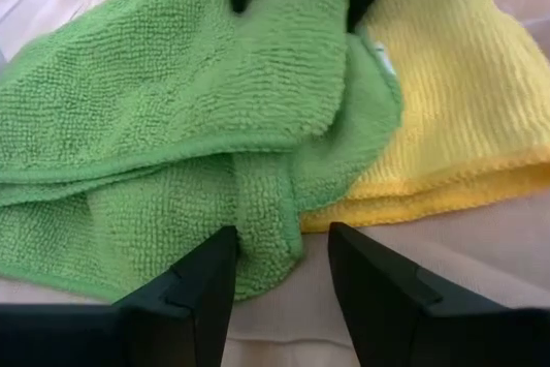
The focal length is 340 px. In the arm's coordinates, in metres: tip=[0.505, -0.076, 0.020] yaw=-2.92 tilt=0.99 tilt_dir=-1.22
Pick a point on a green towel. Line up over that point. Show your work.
Green towel: pixel (266, 248)
Spot straight below the gripper: (288, 255)
Gap right in the picture ~ -0.008 m
Gap up in the picture ~ 0.003 m
Picture right, in the arm's axes = (cos(yaw), sin(yaw)) = (cos(-2.92), sin(-2.92)) = (-0.976, -0.220)
Picture up, in the arm's axes = (-sin(yaw), cos(yaw)) = (0.220, -0.976)
Move = gap right * picture right + gap up * picture up = -0.008 * (-0.976, -0.220) + 0.003 * (0.220, -0.976) = (0.008, -0.001) m
Goal = tip + move = (0.505, -0.076) + (0.008, -0.001) = (0.513, -0.077) m
Distance to move = sqrt(0.008**2 + (-0.001)**2) = 0.008 m
Already lined up (within 0.02 m)? 0.008 < 0.02, so yes
